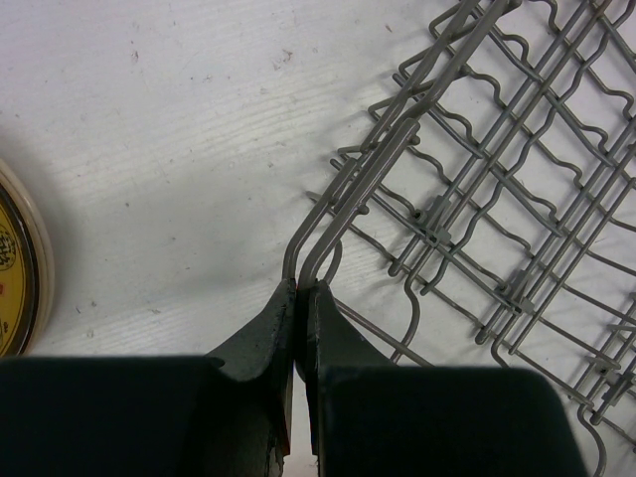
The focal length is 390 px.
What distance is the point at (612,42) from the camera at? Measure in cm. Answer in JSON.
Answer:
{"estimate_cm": 24.6}
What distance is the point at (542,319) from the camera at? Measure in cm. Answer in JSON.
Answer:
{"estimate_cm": 27.2}
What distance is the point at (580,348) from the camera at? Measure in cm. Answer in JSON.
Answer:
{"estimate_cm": 28.9}
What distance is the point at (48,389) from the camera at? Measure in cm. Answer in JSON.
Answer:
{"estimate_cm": 3.2}
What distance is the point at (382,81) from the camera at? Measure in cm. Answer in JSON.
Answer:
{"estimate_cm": 21.6}
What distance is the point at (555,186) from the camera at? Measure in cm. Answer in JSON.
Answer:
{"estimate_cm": 25.6}
